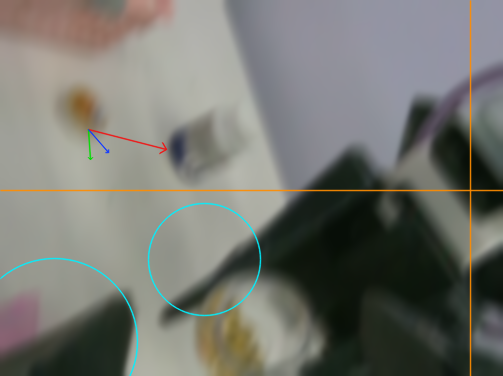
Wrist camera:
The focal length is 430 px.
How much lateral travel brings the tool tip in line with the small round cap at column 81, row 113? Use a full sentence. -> In the left-right direction, the small round cap at column 81, row 113 is displaced from the claw by 12.7 cm left.
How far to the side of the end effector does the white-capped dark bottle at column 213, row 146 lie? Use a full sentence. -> The off-center distance of the white-capped dark bottle at column 213, row 146 from the gripper centerline is 3.2 cm left.
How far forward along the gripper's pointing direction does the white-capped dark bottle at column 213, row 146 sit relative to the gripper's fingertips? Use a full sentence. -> Along the tool axis, the white-capped dark bottle at column 213, row 146 sits beyond the tool tip by 25.7 cm.
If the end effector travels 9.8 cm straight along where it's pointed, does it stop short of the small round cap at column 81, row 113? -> Yes.
